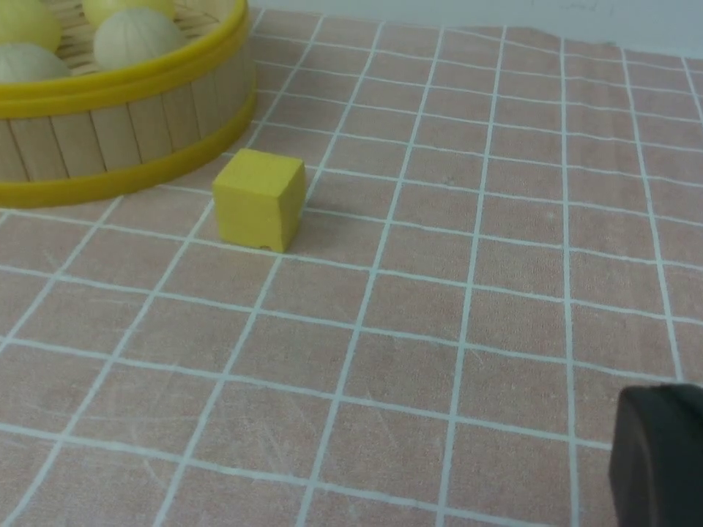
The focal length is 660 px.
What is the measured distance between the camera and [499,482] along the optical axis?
0.802 feet

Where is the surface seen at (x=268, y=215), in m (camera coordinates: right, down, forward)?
(-0.040, -0.023, 0.324)

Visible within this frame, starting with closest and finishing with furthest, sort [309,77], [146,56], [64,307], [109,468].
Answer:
[109,468]
[64,307]
[146,56]
[309,77]

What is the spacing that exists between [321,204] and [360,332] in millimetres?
99

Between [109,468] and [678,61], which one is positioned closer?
[109,468]

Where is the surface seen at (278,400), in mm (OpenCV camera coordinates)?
(-30, 56, 273)

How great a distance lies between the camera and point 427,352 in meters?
0.292

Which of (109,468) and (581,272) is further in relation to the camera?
(581,272)

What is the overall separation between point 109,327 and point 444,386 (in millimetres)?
150

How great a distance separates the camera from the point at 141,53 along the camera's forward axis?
1.245 feet

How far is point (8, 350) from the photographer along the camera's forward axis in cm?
29.2

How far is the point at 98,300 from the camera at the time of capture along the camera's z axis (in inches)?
12.35

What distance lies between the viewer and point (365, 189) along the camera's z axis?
384 millimetres

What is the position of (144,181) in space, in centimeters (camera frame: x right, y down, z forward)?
(-11.3, -4.5, 37.4)

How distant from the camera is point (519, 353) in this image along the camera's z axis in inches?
11.48

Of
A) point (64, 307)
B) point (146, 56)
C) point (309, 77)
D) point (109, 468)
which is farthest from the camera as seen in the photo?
point (309, 77)

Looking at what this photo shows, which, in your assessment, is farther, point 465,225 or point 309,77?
point 309,77

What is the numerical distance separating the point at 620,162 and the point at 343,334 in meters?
0.224

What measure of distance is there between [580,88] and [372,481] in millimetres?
352

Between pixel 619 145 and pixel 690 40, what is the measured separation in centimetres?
16.7

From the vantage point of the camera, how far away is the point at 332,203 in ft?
1.227

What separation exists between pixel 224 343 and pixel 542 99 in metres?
0.298

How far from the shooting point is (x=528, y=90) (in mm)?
476
